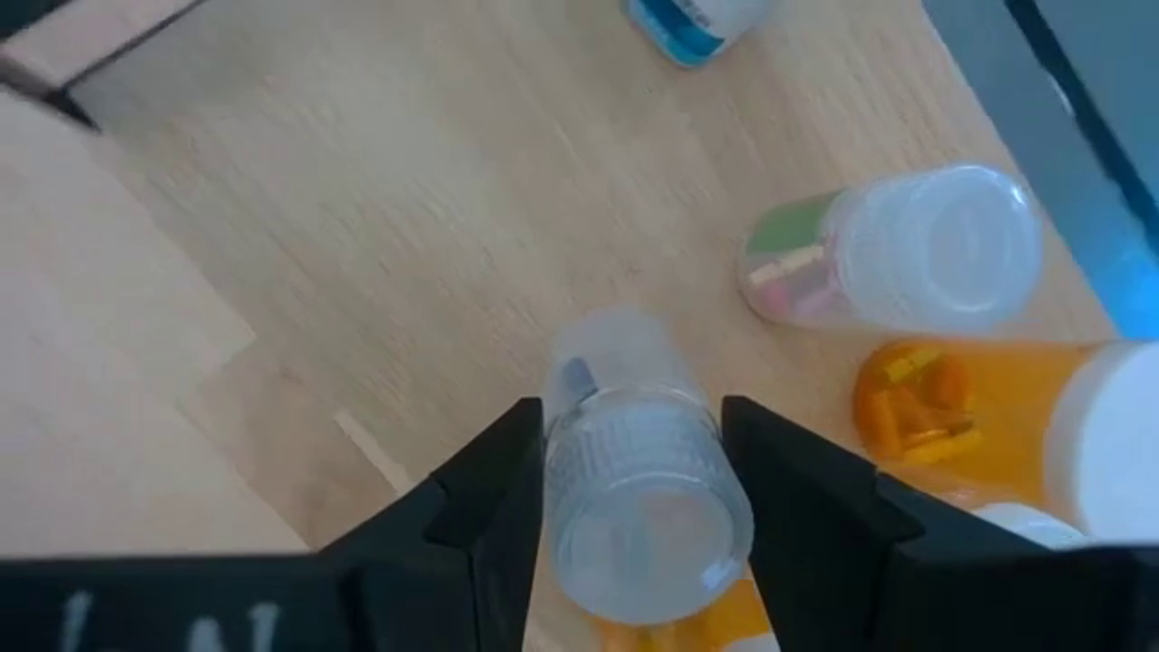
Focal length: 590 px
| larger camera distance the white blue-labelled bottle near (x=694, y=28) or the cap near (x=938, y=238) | The white blue-labelled bottle |
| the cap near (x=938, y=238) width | 3.6 centimetres |
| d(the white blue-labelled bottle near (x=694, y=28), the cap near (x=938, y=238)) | 7.5 centimetres |
